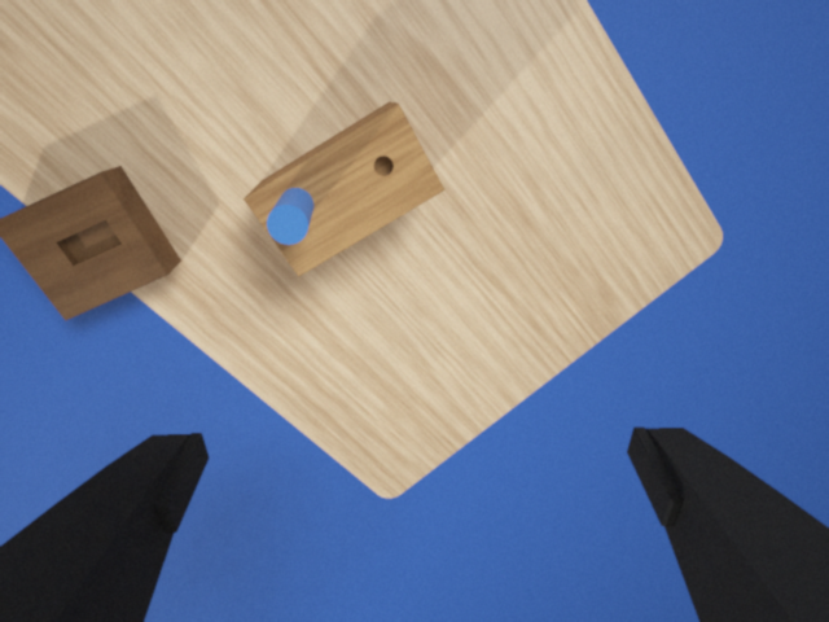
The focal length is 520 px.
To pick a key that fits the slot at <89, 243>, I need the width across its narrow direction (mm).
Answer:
14
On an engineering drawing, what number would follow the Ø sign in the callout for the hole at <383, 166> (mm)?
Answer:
9
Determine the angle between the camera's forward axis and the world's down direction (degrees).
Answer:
23
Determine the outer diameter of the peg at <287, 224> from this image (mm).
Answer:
16
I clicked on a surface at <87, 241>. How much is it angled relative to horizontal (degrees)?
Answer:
0
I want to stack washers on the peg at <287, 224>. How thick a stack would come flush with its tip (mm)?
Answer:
42
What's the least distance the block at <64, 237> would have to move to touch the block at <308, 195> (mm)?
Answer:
64
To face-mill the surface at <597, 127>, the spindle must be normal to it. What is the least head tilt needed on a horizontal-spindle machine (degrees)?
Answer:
90
